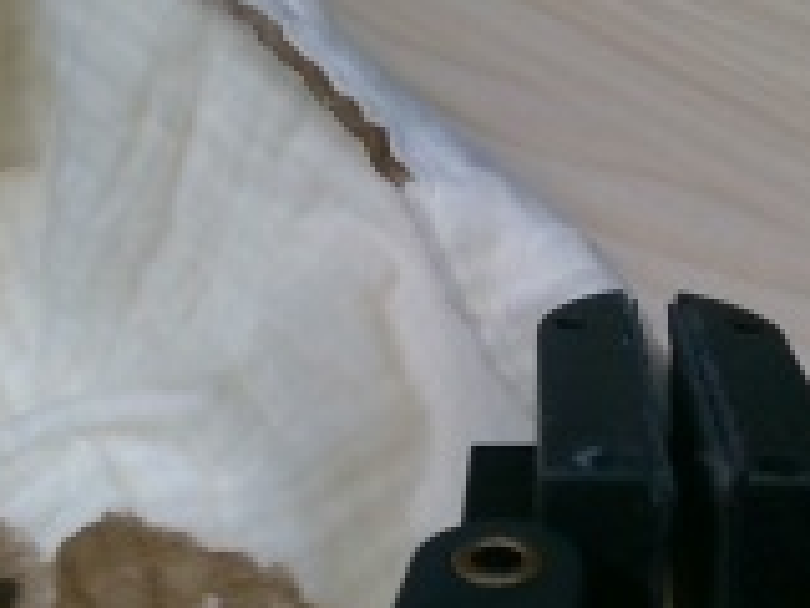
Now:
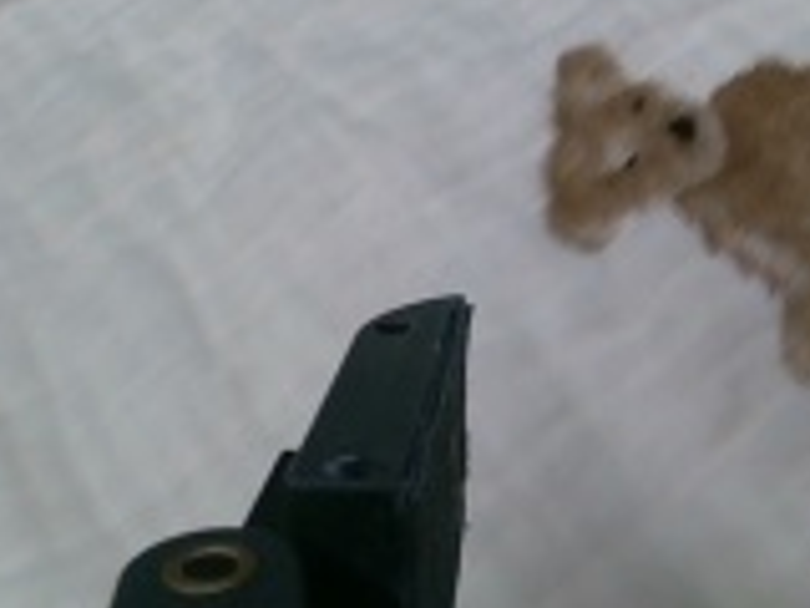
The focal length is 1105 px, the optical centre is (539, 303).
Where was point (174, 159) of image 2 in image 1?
out of view
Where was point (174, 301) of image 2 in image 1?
out of view
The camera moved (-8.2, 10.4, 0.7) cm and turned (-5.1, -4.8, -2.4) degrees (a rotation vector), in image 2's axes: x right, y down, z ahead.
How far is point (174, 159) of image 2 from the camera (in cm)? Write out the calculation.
In image 1: out of view, so can't triangulate
Depth by eye ≈ 18.8 cm
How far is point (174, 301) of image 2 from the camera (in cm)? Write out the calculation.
In image 1: out of view, so can't triangulate
Depth by eye ≈ 17.2 cm
